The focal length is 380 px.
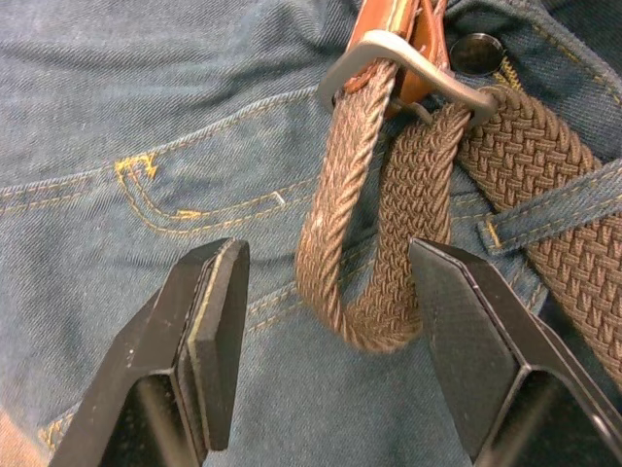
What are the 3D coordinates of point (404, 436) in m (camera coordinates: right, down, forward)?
(0.032, 0.069, 0.127)

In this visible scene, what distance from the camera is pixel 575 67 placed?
9.9cm

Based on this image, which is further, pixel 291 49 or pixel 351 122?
pixel 291 49

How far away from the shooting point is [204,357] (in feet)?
0.197

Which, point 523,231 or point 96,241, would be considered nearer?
point 523,231

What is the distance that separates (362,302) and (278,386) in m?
0.046

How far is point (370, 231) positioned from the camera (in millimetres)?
130

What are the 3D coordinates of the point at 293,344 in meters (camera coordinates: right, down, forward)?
(-0.006, 0.041, 0.139)

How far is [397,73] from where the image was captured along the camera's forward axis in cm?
9.2

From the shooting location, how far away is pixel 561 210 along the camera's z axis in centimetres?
10.0

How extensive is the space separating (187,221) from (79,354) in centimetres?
7.2

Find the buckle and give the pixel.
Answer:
(408,72)

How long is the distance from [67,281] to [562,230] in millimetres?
176

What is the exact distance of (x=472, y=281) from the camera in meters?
0.070

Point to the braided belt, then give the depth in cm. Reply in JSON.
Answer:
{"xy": [397, 238], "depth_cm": 10.8}

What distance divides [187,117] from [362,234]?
84mm

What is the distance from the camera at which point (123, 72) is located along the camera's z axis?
160mm

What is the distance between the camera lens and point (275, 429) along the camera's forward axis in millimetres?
138
